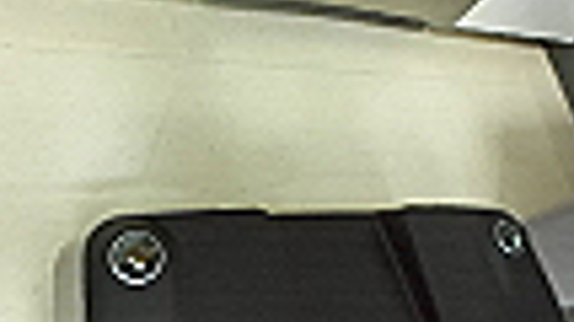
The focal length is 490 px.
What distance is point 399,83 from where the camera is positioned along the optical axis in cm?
121.7

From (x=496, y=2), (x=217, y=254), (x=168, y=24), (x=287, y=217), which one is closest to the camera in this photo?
(x=217, y=254)

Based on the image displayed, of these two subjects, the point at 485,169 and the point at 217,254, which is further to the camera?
the point at 485,169

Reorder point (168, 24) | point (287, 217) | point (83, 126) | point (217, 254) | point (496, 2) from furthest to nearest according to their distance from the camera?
point (496, 2) > point (168, 24) > point (83, 126) > point (287, 217) > point (217, 254)

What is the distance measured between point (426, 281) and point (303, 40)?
0.688 meters

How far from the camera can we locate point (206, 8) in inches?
41.64

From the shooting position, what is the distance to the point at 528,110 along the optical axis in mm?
1399

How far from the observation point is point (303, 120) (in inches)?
40.92

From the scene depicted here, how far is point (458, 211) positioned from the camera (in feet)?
2.335

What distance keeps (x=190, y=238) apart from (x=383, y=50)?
0.867m

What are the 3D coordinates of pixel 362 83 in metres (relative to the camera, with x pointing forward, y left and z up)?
(1.162, -0.177, 0.183)

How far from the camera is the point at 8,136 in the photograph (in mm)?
783

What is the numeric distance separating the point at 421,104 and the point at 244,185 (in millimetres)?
543

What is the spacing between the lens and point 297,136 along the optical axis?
1017mm

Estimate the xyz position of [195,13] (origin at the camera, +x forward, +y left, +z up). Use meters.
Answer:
(1.039, 0.191, 0.308)

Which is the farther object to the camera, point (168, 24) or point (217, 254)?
point (168, 24)

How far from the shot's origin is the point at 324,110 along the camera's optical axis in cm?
107.8

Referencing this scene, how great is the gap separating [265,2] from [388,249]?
0.698 m

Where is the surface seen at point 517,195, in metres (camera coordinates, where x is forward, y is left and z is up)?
(1.231, -0.581, -0.089)

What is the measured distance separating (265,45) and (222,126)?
0.784 feet

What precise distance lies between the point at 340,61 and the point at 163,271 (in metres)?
0.787

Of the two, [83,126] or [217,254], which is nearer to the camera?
[217,254]

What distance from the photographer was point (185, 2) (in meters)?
1.040
